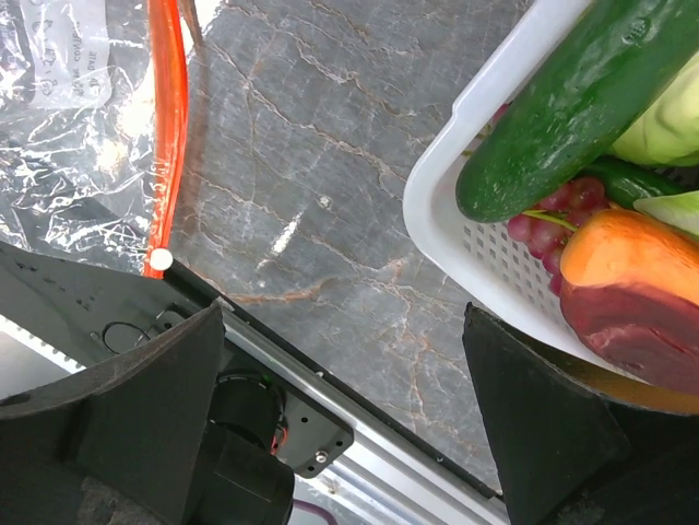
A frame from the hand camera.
- Depth-wise, point (x=612, y=438) or point (x=279, y=141): which comes first?
1) point (x=279, y=141)
2) point (x=612, y=438)
- 2) point (x=612, y=438)
- Quick check: how far is point (x=236, y=283) from point (x=427, y=397)?
1) 76.3 centimeters
2) 19.1 centimeters
3) 38.1 centimeters
4) 9.5 centimeters
- 2) 19.1 centimeters
- Let me know the depth of point (x=375, y=38).
1) 27.3 centimeters
2) 39.8 centimeters
- 1) 27.3 centimeters
- In this image, which is closer: point (x=427, y=397) or point (x=119, y=152)?
1) point (x=119, y=152)
2) point (x=427, y=397)
- 1) point (x=119, y=152)
- Give the 3D distance separating point (x=523, y=224) and point (x=375, y=38).
1) 6.1 centimeters
2) 15.1 centimeters
3) 9.6 centimeters
- 2) 15.1 centimeters
- Estimate how far point (x=119, y=152) lies from point (x=279, y=141) in the physical scene.
1) 11.4 centimeters
2) 50.8 centimeters
3) 30.9 centimeters
4) 18.8 centimeters
- 1) 11.4 centimeters
- What's the distance to point (x=523, y=224) from the camera position?
1) 16.8 centimeters
2) 26.0 centimeters
- 2) 26.0 centimeters
- How far does the camera sit from point (x=236, y=283)?
1) 22.6 centimeters
2) 33.6 centimeters
- 2) 33.6 centimeters
